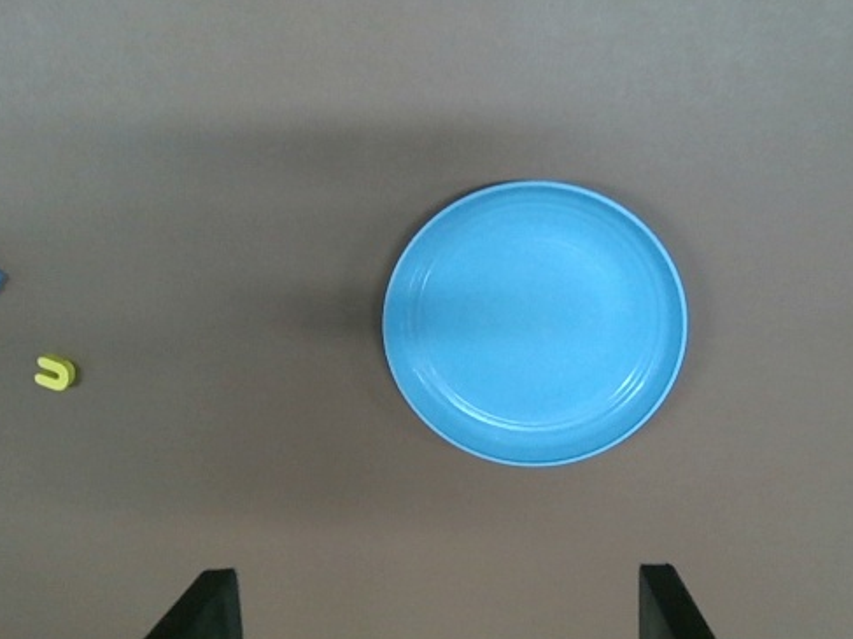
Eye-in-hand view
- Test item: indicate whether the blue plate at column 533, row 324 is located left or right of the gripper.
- Right
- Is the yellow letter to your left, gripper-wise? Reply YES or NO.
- YES
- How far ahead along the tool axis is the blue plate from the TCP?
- Roughly 300mm
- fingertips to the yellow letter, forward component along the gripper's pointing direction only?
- Roughly 331mm
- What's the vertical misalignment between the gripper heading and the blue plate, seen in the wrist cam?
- Up by 28mm
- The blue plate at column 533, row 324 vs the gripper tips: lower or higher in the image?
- Higher
